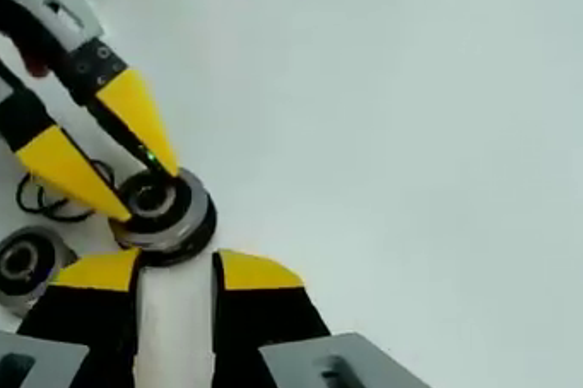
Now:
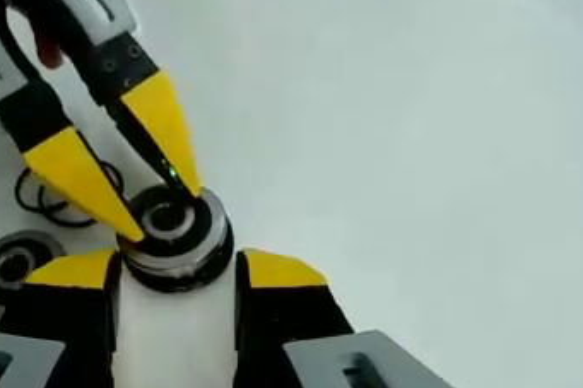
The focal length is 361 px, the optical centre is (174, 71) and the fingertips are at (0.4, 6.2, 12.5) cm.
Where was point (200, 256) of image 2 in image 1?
[183, 229]
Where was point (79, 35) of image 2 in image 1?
[54, 45]
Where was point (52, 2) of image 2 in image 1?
[28, 20]
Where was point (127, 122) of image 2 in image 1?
[104, 116]
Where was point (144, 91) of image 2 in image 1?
[116, 86]
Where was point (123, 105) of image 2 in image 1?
[99, 100]
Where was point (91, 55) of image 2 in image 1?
[66, 61]
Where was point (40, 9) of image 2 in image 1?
[19, 28]
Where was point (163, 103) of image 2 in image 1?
[135, 96]
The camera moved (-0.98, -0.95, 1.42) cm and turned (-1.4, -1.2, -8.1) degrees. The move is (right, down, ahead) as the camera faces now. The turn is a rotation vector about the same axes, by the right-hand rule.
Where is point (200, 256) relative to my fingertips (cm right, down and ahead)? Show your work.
Match in image 1: (183, 229)
Lens distortion: too large to triangulate
Depth ~ 11.3 cm
Right of the camera ~ 0.9 cm
Down from the camera ~ 6.4 cm
Offset = (right, down, depth) - fingertips = (0.9, 6.4, 11.3) - (0.4, 6.2, 12.5) = (0.5, 0.2, -1.2) cm
Between the fingers? yes
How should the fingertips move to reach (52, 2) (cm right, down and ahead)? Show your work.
Match in image 1: (28, 20)
Lens distortion: too large to triangulate
Depth ~ 14.0 cm
Right of the camera ~ -5.0 cm
Down from the camera ~ -2.8 cm
Offset = (right, down, depth) - fingertips = (-5.0, -2.8, 14.0) - (0.4, 6.2, 12.5) = (-5.4, -9.0, 1.5) cm
Between the fingers? no
